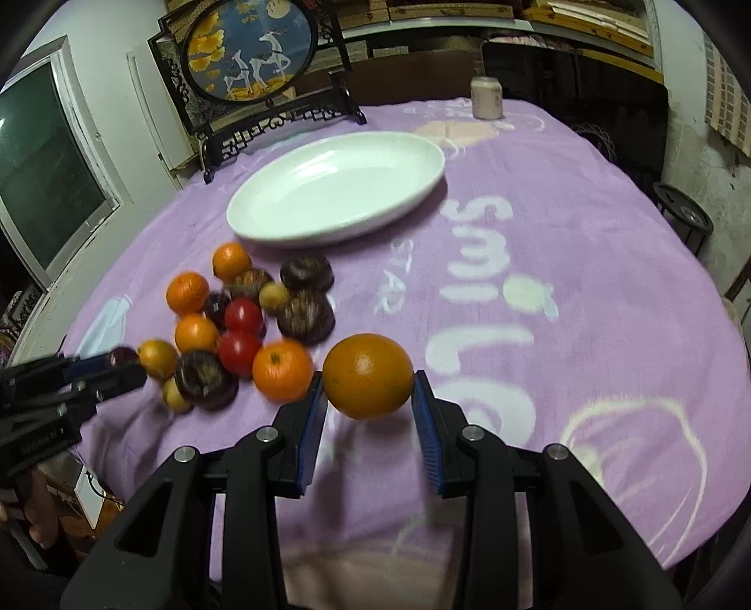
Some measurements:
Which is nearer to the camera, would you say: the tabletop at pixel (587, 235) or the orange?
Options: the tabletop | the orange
the orange
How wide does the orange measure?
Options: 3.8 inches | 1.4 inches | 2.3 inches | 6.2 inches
1.4 inches
